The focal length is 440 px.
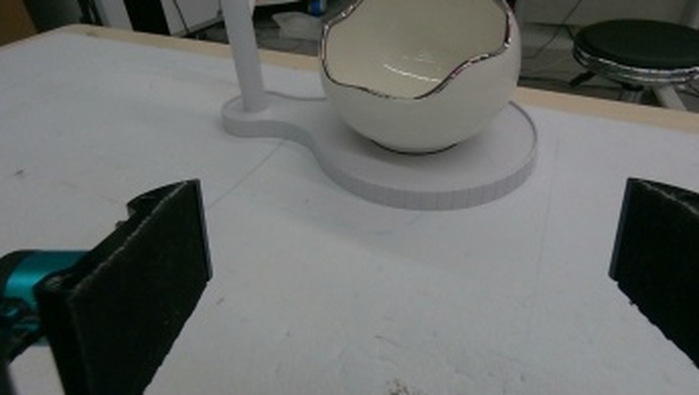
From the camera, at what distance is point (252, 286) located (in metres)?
0.240

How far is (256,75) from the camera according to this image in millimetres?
356

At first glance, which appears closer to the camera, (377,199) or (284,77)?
(377,199)

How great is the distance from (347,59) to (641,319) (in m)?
0.240

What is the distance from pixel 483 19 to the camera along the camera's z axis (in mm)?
291

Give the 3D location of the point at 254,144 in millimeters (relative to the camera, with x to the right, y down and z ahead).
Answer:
(-75, -42, 351)

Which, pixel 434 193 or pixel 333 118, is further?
pixel 333 118

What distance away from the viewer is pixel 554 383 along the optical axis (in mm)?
191

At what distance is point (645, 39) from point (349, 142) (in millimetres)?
1008

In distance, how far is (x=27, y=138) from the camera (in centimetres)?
38.0

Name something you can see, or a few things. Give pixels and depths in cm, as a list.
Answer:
- bowl [420, 63]: 34.1 cm

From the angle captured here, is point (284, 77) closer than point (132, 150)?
No

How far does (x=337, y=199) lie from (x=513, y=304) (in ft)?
0.415

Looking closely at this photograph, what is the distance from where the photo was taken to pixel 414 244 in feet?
0.853

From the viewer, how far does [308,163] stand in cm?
32.6

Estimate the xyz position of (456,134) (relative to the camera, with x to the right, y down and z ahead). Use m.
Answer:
(0.067, -0.039, 0.273)

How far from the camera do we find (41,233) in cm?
28.2

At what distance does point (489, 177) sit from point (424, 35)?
0.126 meters
